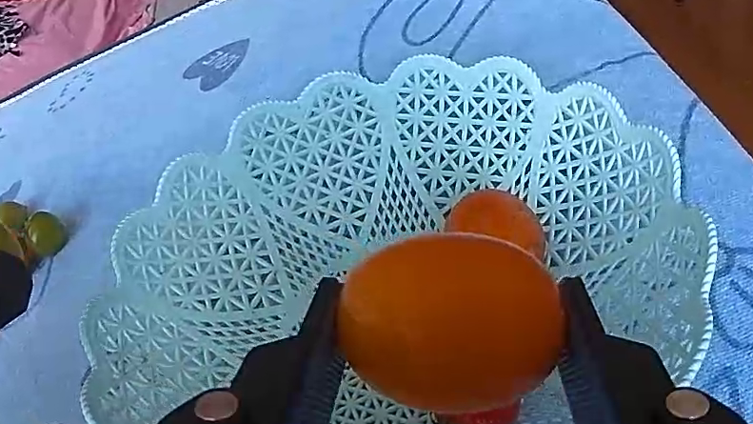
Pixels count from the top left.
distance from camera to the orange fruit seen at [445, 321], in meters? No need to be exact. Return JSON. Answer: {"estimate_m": 0.10}
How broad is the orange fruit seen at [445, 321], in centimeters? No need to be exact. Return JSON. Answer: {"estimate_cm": 4}
